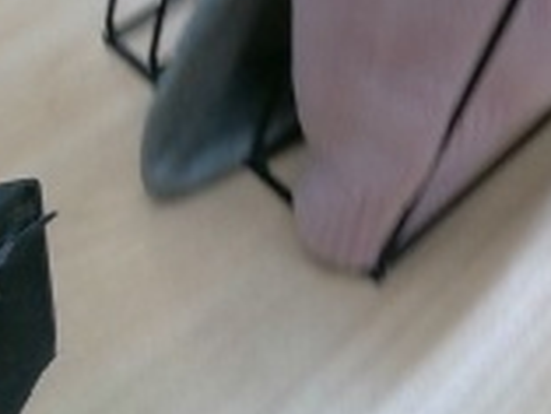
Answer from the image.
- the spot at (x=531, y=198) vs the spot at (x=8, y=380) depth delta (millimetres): 187
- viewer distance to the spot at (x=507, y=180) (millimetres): 275
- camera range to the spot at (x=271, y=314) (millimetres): 252
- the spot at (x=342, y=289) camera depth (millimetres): 255
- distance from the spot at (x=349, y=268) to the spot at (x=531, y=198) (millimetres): 72
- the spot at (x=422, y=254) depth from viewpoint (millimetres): 261
